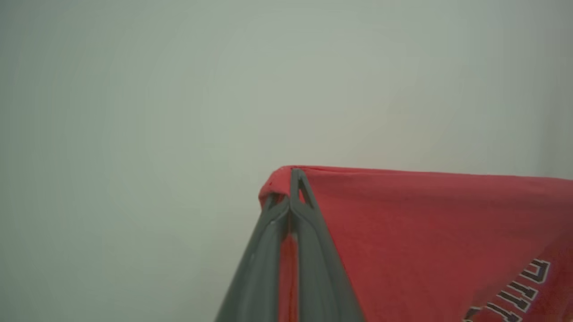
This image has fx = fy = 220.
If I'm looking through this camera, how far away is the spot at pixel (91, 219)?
Approximately 22.9 cm.
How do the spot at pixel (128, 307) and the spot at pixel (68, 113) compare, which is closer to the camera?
The nearer one is the spot at pixel (128, 307).
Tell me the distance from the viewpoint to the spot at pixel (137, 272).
Roughly 23.9 cm.
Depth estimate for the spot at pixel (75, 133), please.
27.5 cm.
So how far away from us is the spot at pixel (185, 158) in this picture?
32.9 cm or so.
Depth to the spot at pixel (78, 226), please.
Close to 22.5 cm.
